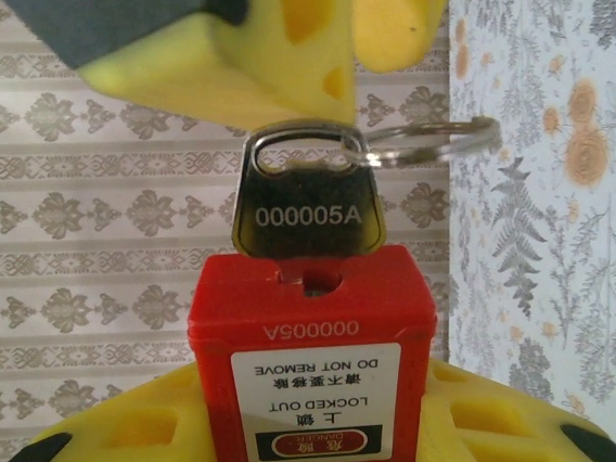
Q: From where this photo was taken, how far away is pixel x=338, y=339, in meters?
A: 0.065 m
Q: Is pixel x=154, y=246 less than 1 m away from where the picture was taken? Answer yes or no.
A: yes
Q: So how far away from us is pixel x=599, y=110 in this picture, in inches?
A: 12.0 in
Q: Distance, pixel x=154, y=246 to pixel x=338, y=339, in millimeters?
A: 608 mm
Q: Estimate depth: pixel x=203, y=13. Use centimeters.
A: 3.7 cm
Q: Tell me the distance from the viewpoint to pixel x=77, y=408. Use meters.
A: 0.645 m
